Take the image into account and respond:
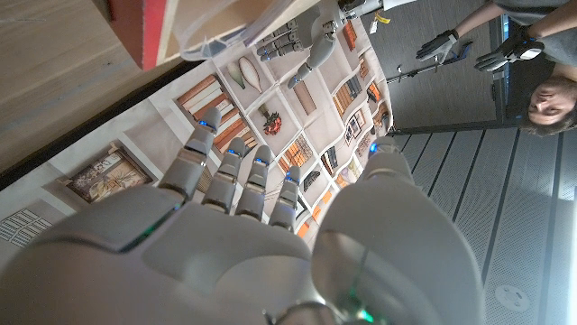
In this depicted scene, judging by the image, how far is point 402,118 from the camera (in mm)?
2162

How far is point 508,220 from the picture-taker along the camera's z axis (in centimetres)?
118.8

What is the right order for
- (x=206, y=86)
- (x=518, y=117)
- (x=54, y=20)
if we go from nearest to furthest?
(x=54, y=20)
(x=206, y=86)
(x=518, y=117)

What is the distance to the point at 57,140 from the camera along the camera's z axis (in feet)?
1.489

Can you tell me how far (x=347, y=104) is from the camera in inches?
39.22

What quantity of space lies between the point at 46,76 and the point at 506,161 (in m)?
2.224

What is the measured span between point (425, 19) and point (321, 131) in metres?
1.392

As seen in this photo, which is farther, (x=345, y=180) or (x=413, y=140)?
(x=413, y=140)

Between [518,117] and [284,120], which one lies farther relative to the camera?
[518,117]

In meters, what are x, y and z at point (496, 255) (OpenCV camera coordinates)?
(1.166, 0.451, 1.102)

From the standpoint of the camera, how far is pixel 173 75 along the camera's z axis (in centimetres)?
57.8

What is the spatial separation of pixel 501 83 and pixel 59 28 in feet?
7.396

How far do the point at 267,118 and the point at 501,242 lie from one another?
1458 mm

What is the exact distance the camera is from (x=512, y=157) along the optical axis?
142.8 cm

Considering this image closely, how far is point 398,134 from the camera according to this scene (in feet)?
7.533

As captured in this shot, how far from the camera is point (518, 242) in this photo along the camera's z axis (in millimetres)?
1090

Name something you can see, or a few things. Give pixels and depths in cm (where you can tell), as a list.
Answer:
- drawer (145, 28): 8.5 cm
- measuring cup (221, 32)
- person (551, 101)

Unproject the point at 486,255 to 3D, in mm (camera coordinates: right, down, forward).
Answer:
(1134, 460, 1124)
